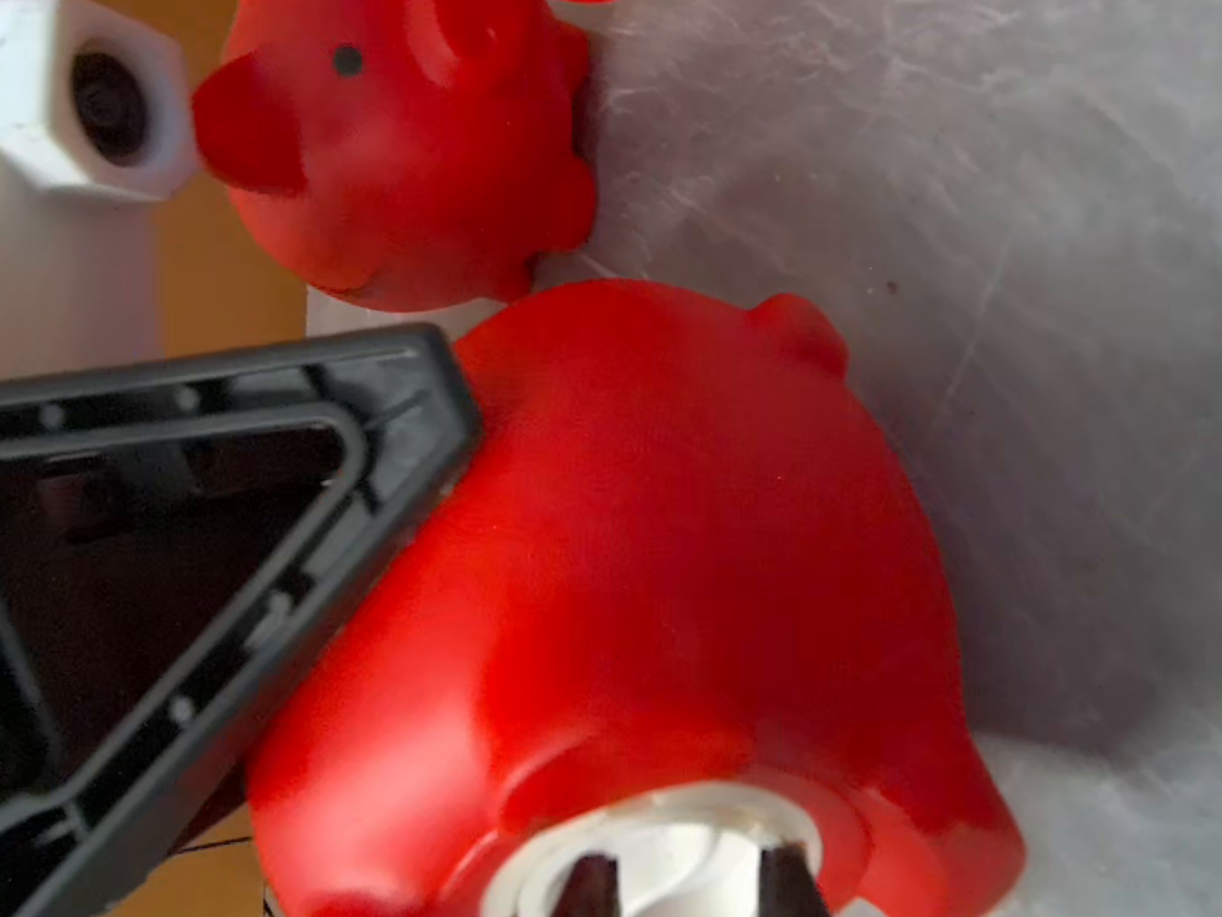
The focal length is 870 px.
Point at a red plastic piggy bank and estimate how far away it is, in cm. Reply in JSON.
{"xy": [641, 667], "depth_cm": 9.2}
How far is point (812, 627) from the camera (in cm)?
10.3
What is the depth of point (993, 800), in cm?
10.9
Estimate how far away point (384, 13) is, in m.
0.22
